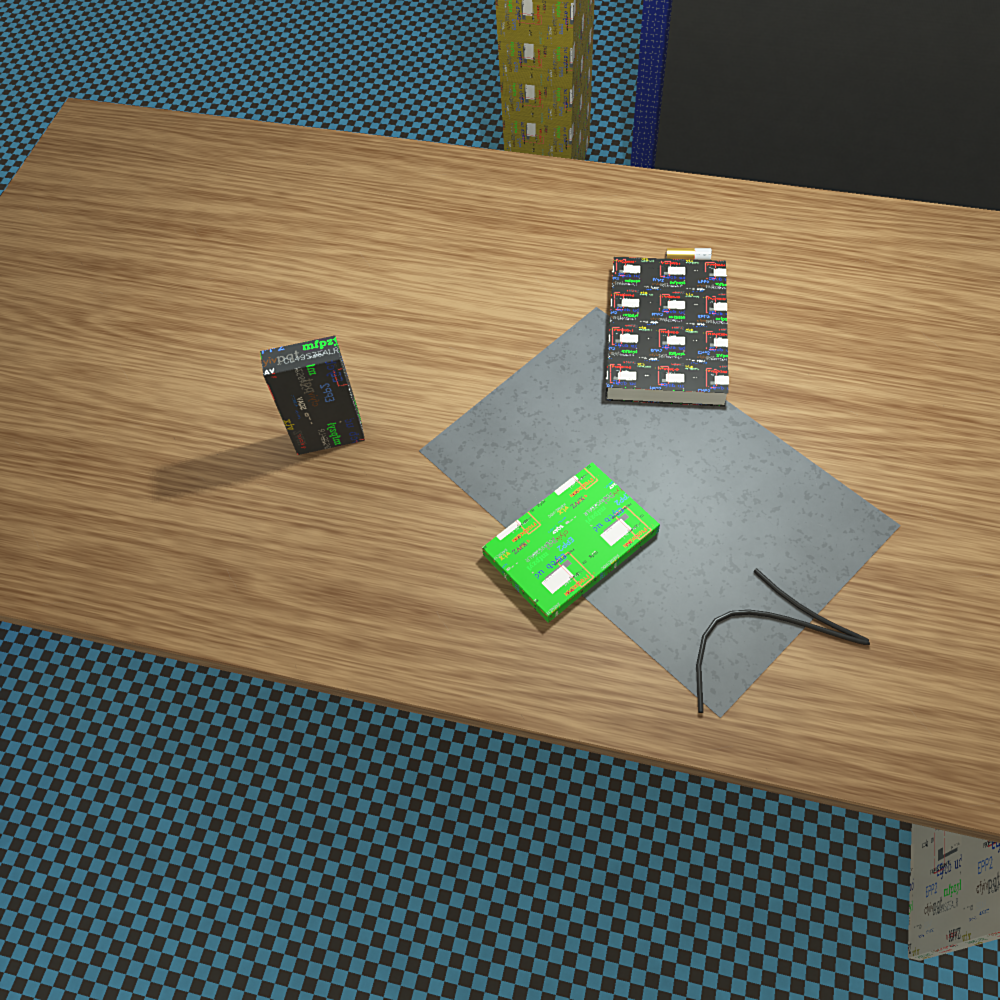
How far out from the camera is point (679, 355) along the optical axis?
1319 mm

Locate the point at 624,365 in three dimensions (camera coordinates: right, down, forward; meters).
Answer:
(0.169, -0.183, 1.316)

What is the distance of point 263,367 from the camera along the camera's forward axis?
3.812ft

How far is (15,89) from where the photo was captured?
3.09 metres

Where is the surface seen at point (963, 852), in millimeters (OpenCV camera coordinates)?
(742, 564, 1549)

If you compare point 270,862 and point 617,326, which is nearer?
point 617,326

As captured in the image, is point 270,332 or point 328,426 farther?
point 270,332

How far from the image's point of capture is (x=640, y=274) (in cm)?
139.6

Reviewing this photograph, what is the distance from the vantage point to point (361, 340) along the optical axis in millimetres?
1403

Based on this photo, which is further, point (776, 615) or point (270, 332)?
point (270, 332)

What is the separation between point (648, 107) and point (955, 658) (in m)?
1.73

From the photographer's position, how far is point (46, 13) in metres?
3.29

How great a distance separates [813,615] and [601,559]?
0.26 metres

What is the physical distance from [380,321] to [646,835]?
3.603 feet

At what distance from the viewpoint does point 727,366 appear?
1306mm

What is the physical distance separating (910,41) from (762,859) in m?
1.67

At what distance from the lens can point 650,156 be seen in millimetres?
2516
